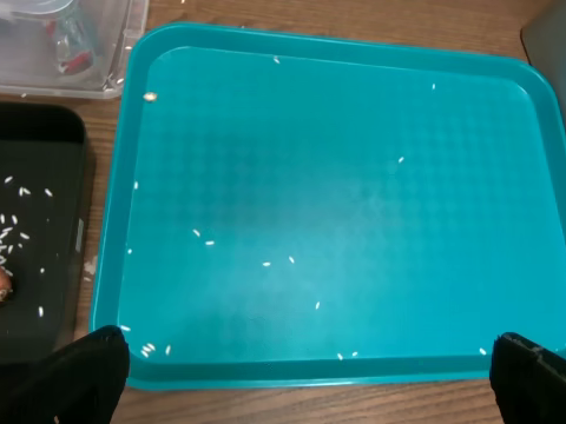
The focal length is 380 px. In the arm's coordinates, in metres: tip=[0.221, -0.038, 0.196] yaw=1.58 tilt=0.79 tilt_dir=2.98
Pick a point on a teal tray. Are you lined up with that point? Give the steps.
Teal tray: pixel (361, 160)
Where the gripper would land if lowered vertically: (261, 342)
Error right in the picture ≈ 0.081 m
Error up in the picture ≈ 0.156 m
Picture right, in the arm's axes = (cos(yaw), sin(yaw)) = (cos(1.58), sin(1.58)) = (-0.009, 1.000)
Picture up, in the arm's axes = (-sin(yaw), cos(yaw)) = (-1.000, -0.009)
Move = error right * picture right + error up * picture up = 0.081 * (-0.009, 1.000) + 0.156 * (-1.000, -0.009) = (-0.157, 0.080) m
Goal = tip + move = (0.221, -0.038) + (-0.157, 0.080) = (0.064, 0.042) m
Distance to move = sqrt((-0.157)^2 + 0.080^2) = 0.176 m
Lined up (within 0.02 m)? 0.176 >= 0.02, so no
